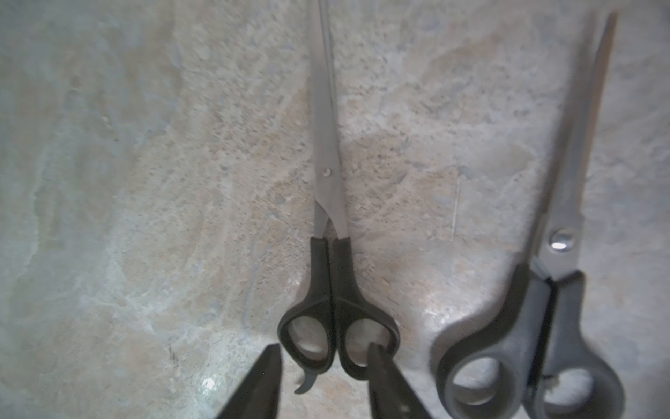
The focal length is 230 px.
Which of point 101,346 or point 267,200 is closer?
point 267,200

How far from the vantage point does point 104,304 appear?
0.125 m

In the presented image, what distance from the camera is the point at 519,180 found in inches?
3.18

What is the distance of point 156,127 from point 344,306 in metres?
0.107

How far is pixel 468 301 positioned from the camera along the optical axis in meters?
0.092

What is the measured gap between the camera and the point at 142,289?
119 millimetres

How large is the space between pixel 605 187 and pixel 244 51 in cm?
13.3

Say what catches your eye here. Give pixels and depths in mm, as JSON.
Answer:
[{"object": "slim scissors", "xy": [331, 275], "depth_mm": 97}, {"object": "stone table", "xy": [144, 217], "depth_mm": 110}]

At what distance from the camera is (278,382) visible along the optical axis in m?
0.086

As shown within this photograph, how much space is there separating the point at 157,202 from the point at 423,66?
121 millimetres

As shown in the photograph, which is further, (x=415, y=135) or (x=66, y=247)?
(x=66, y=247)

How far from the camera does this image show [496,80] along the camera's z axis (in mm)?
76

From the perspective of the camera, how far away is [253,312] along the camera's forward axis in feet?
0.360

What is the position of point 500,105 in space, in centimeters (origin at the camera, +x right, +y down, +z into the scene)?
(5.7, -3.5, 7.7)

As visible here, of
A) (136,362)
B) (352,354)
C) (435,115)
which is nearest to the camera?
(435,115)

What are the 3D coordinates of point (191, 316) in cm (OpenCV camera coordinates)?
(-6.8, 4.6, 11.7)

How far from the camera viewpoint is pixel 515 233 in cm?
8.4
